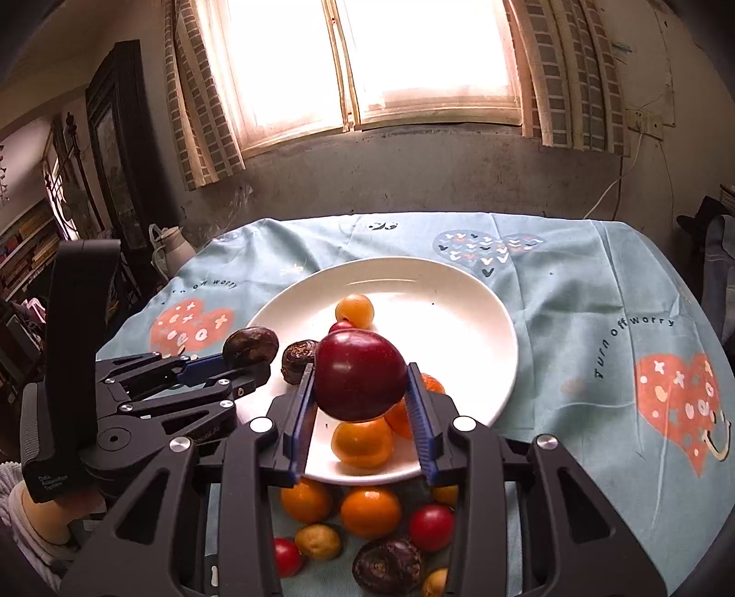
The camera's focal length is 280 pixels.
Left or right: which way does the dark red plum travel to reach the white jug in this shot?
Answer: Left
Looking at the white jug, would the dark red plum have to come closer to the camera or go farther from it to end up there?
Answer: Farther
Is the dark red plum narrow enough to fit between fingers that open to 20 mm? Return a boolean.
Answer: False
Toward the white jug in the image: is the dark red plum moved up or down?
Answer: Up
